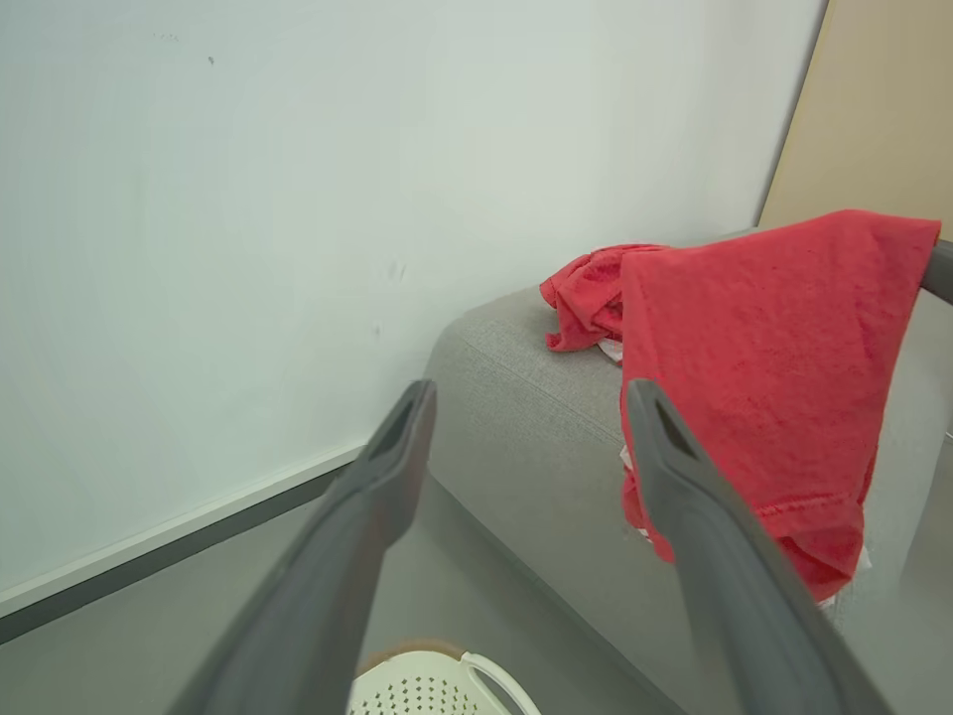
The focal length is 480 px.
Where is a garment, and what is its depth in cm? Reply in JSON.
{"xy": [767, 314], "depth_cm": 24.8}
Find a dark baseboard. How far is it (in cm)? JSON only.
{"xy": [101, 587], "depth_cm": 55.4}
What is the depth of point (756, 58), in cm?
112.4
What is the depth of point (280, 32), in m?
0.464
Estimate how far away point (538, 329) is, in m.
0.584
